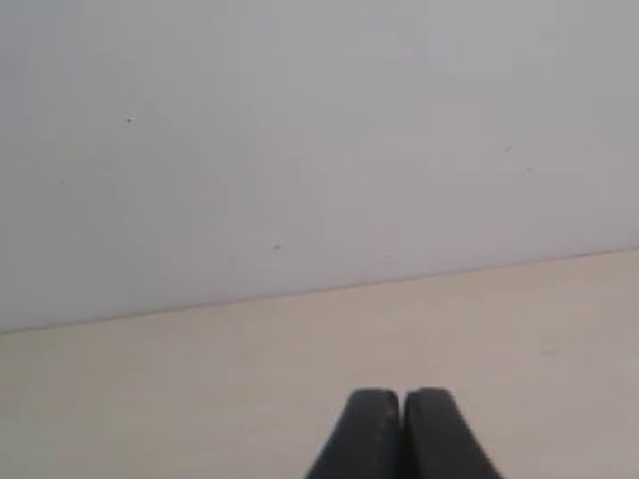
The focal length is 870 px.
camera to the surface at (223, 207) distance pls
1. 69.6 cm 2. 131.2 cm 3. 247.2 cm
1. 69.6 cm
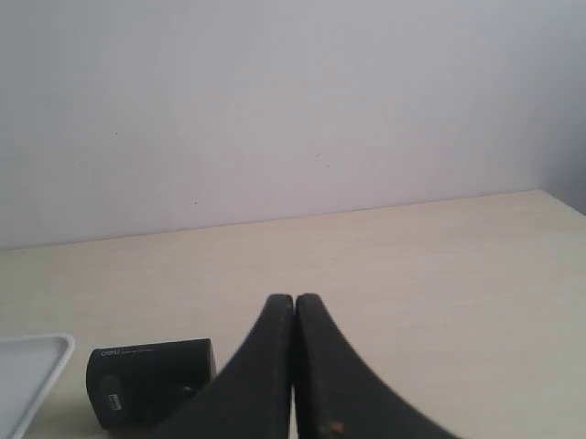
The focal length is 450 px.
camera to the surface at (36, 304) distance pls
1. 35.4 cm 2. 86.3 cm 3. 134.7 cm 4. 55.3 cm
4. 55.3 cm
